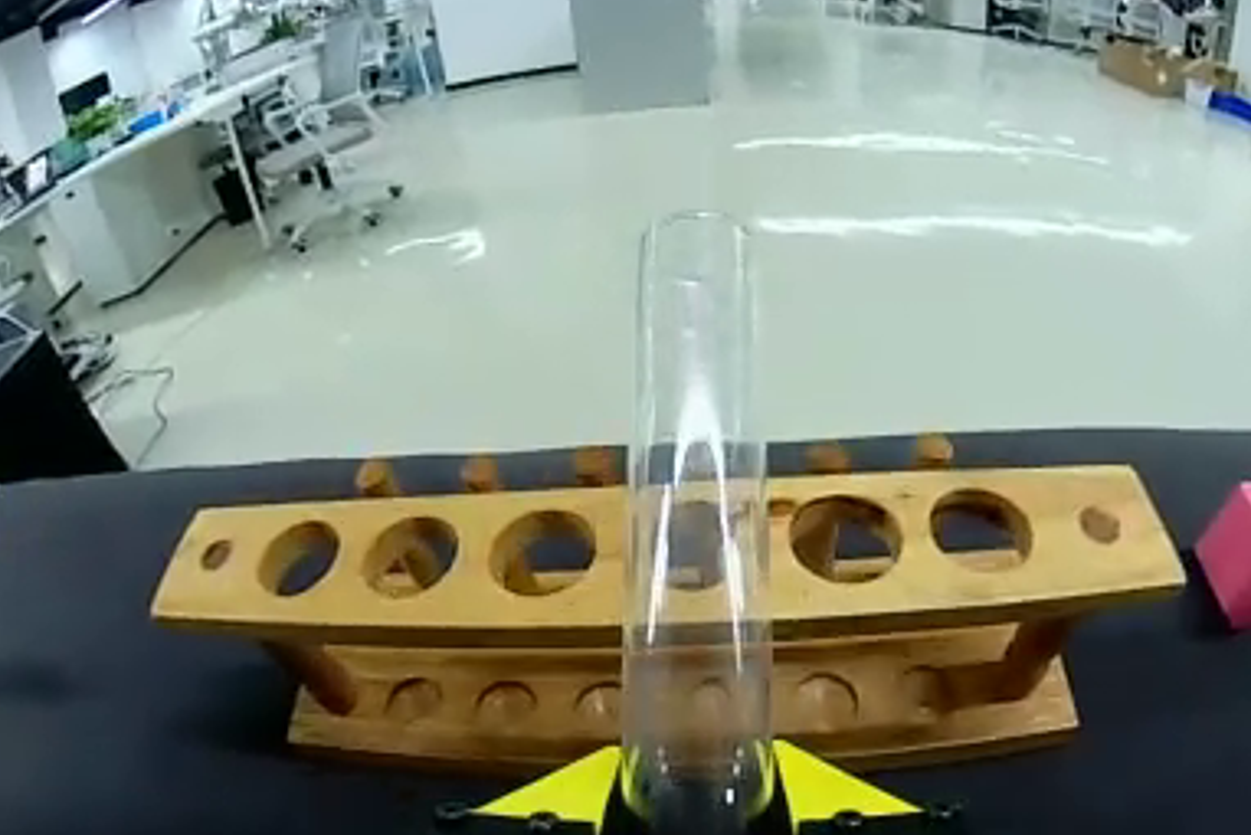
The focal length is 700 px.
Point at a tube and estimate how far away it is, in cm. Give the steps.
Location: (699, 640)
Endpoints: (623, 756), (771, 756)
Apparent size = 771 - 623 = 148 px
Actual size ≈ 2.3 cm
Distance from the camera = focal length * actual size / apparent size = 700 * 2.3 / 148 = 10.9 cm
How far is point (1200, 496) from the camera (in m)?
0.247
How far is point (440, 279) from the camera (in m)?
2.035
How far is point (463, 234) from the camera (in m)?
2.268
